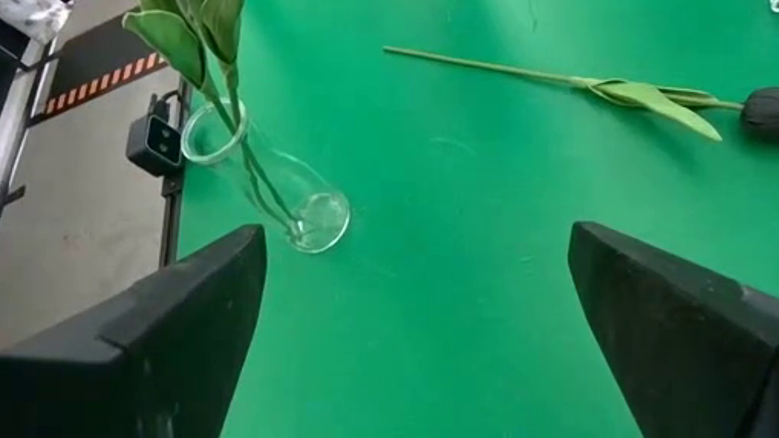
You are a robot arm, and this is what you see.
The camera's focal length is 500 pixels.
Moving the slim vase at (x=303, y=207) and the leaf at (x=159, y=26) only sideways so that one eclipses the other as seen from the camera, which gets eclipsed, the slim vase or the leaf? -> the slim vase
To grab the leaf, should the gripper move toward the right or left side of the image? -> left
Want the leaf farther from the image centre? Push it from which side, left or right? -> right
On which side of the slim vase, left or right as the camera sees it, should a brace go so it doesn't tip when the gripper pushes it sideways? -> left
